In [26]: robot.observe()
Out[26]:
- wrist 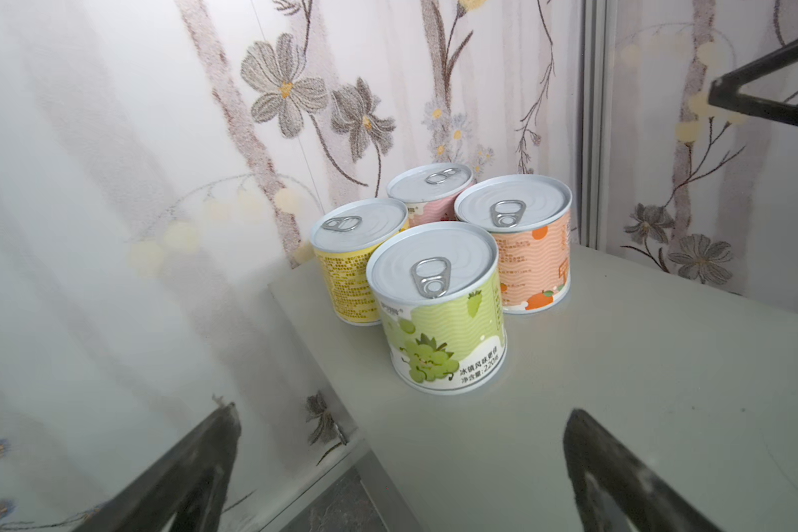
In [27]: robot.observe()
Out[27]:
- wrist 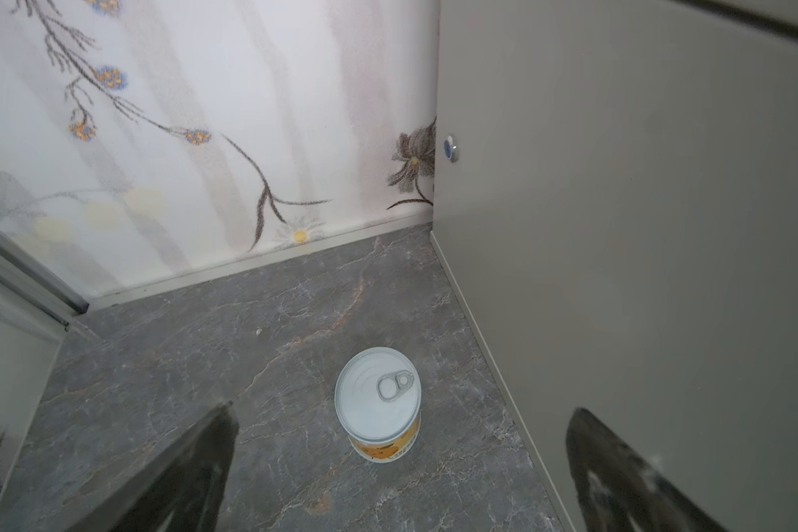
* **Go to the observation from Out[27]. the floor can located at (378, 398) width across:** 7 cm
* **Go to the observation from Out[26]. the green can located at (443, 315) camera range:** 16 cm
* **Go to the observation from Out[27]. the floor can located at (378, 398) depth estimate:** 29 cm
